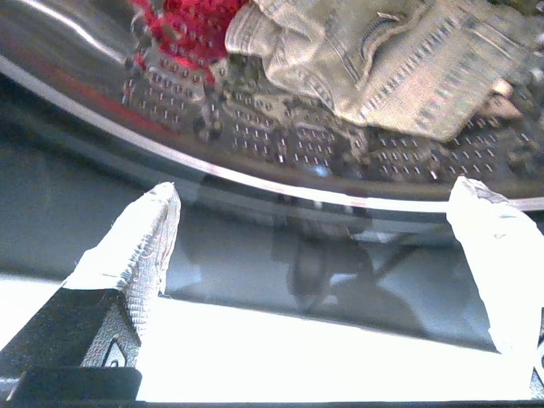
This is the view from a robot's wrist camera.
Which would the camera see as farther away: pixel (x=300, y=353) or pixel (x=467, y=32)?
pixel (x=300, y=353)
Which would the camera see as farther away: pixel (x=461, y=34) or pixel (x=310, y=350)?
pixel (x=310, y=350)
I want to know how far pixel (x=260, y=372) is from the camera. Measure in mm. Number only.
599
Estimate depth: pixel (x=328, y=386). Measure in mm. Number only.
592
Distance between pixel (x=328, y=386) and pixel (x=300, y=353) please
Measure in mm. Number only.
69
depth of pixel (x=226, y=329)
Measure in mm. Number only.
613
